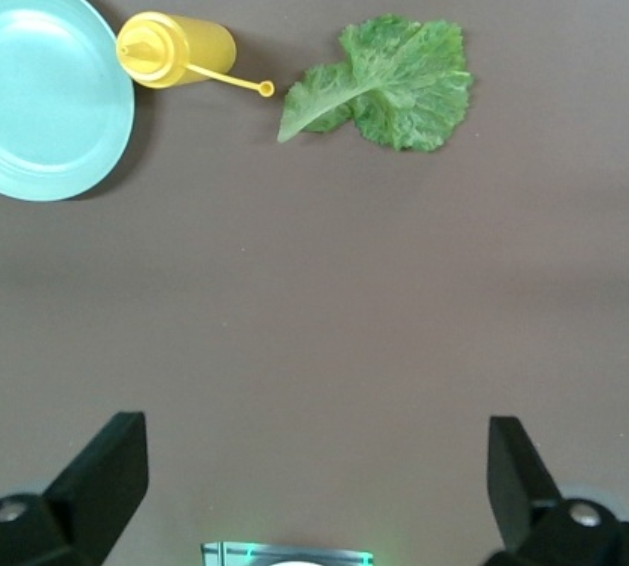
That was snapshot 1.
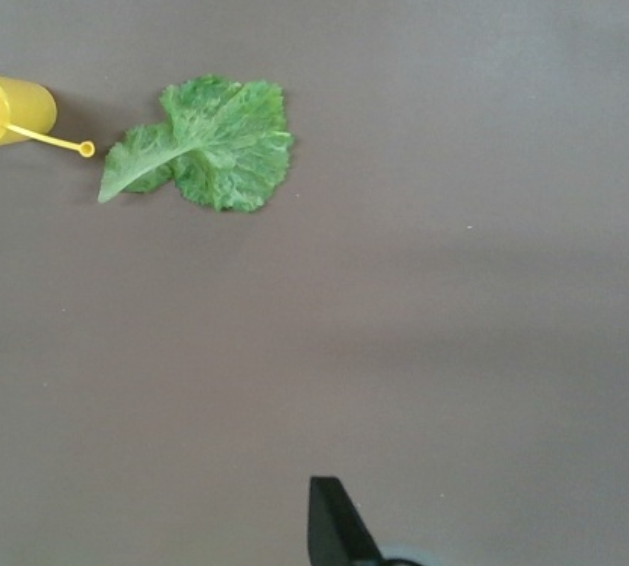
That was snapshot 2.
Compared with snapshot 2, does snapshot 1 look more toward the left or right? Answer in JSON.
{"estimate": "left"}
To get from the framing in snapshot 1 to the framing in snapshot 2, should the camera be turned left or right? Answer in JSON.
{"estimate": "right"}
